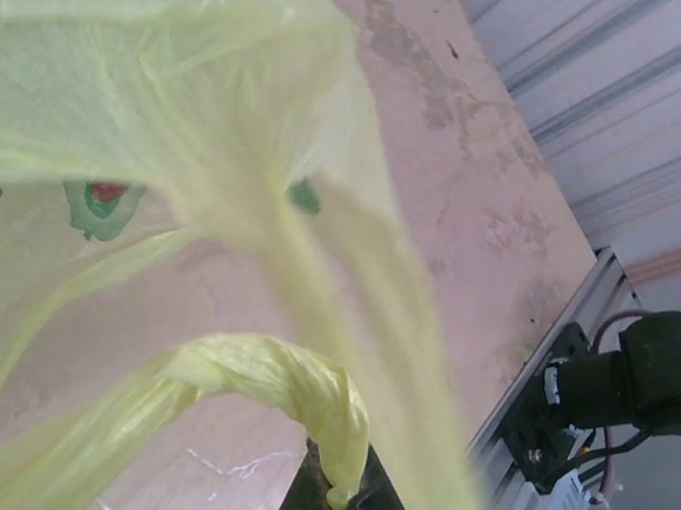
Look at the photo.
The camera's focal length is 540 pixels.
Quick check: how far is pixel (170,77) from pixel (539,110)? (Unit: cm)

Approximately 55.5 cm.

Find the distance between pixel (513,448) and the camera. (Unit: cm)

Maybe 43.0 cm.

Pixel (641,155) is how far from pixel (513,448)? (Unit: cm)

They're about 44.2 cm apart.

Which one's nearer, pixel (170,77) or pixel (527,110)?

Going with pixel (170,77).

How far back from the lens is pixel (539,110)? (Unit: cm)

72.8 cm, roughly.

